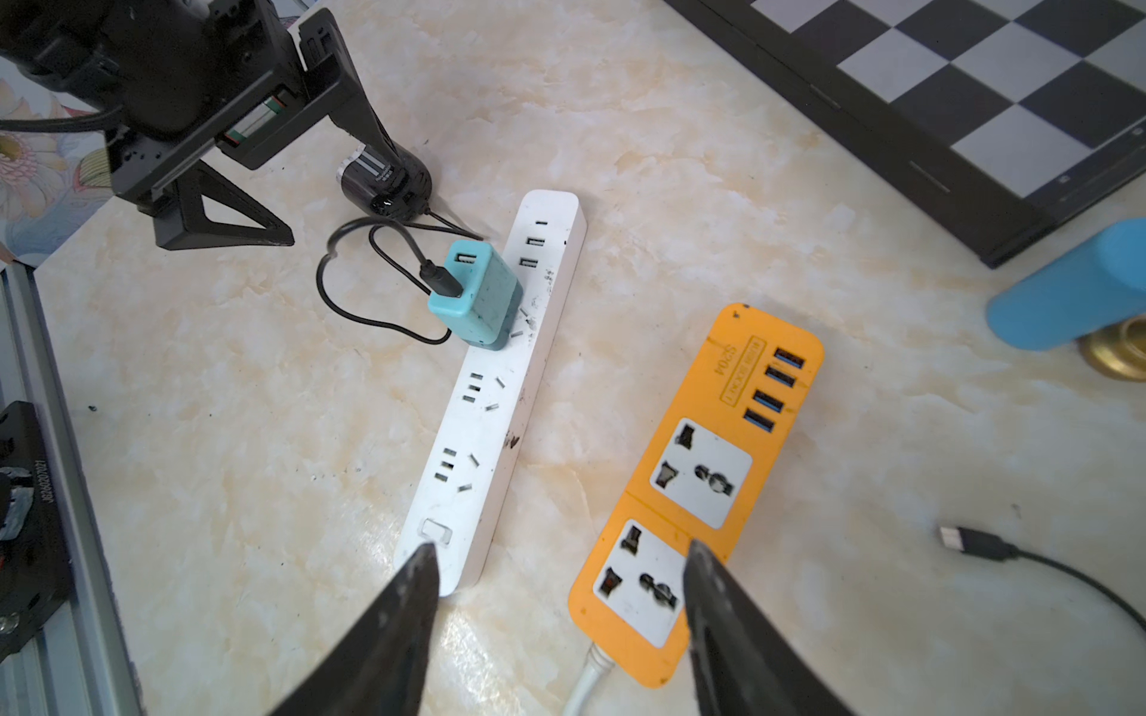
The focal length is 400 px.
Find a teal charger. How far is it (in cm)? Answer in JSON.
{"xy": [475, 314], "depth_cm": 19.6}
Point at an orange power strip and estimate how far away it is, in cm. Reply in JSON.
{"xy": [694, 488], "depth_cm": 17.7}
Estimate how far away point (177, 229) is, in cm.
19.6
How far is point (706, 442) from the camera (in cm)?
18.3
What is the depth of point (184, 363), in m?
0.33
